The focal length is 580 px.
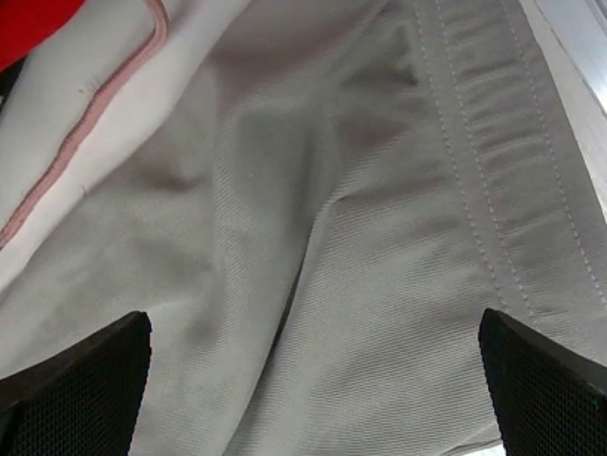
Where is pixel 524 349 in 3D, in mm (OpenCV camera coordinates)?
(46, 25, 118)

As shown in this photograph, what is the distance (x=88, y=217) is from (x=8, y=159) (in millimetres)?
42

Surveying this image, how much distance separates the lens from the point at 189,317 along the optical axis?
243 mm

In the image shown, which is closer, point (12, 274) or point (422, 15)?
point (422, 15)

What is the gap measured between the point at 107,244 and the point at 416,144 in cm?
14.4

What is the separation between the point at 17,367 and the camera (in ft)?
0.909

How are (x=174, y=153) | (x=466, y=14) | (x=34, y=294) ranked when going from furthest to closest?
1. (x=34, y=294)
2. (x=174, y=153)
3. (x=466, y=14)

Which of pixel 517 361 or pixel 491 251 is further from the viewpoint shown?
pixel 491 251

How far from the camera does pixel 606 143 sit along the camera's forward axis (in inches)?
7.38

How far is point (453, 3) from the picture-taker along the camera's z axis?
16.2 centimetres

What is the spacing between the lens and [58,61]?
0.753 ft

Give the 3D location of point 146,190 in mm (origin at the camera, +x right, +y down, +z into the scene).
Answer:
(-63, -15, 236)

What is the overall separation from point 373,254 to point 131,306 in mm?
121

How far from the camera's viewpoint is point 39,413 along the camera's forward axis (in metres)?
0.091

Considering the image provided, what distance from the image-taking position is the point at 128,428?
0.434ft

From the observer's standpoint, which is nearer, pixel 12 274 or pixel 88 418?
pixel 88 418

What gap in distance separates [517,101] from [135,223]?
155mm

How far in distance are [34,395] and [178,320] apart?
6.04 inches

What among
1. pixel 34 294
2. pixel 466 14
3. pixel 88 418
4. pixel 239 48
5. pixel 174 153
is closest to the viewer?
pixel 88 418

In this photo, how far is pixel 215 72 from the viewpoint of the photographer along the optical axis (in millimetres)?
212

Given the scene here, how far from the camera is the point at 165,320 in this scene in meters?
0.246

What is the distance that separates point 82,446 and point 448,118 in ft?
0.410

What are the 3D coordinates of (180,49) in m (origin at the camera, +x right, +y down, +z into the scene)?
(-0.045, -0.066, 0.217)
